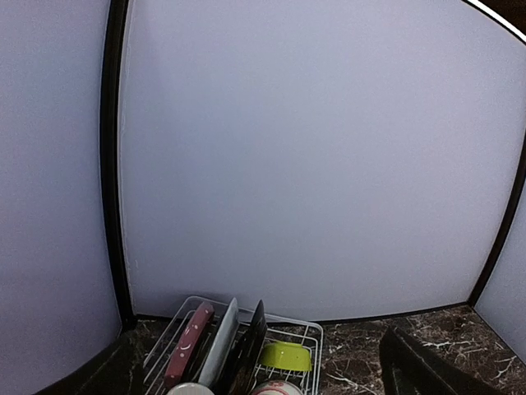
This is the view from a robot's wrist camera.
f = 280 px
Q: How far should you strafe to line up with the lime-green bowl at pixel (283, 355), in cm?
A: 4.8 centimeters to the right
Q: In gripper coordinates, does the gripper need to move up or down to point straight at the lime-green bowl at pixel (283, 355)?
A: down
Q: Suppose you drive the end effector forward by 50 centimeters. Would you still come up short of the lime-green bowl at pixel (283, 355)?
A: no
